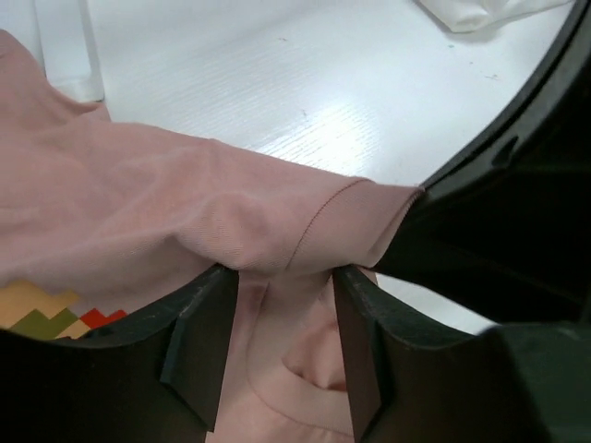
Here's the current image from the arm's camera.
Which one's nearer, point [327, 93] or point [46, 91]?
Point [46, 91]
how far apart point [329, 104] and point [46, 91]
Roughly 18.8 cm
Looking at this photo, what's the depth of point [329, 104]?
Roughly 27.5 cm
